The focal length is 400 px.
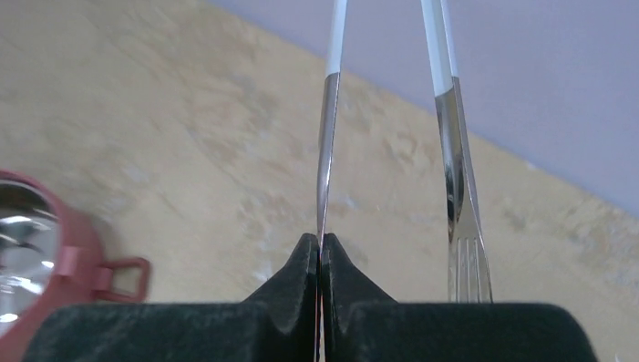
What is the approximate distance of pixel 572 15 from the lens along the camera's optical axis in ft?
0.93

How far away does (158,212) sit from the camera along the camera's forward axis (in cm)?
36.1

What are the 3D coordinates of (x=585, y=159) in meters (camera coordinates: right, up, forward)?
(0.251, 0.021, 0.367)

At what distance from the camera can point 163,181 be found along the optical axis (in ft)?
1.23

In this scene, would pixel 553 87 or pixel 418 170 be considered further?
pixel 418 170

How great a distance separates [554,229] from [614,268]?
0.06 metres

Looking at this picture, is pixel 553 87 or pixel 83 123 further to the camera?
pixel 83 123

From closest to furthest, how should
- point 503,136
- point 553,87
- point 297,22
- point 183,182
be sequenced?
point 553,87 → point 183,182 → point 503,136 → point 297,22

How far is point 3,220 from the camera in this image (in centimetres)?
33.5

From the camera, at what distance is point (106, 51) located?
448mm

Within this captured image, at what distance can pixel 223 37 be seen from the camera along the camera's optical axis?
46.5 centimetres

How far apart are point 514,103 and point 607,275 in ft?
0.58

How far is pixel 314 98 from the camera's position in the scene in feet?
1.41

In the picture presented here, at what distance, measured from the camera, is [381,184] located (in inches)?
15.13

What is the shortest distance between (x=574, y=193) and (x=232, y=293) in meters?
0.34

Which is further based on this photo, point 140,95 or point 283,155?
point 140,95

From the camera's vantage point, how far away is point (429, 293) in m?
0.34

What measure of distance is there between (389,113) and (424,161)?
6.6 cm

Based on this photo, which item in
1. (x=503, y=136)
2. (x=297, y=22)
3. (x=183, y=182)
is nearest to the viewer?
(x=183, y=182)

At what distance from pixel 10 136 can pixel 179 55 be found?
7.34 inches

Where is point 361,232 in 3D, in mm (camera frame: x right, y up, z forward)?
(38, -46, 360)

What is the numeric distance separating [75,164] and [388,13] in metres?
0.33

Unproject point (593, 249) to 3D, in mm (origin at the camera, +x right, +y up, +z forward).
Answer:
(256, -64, 362)
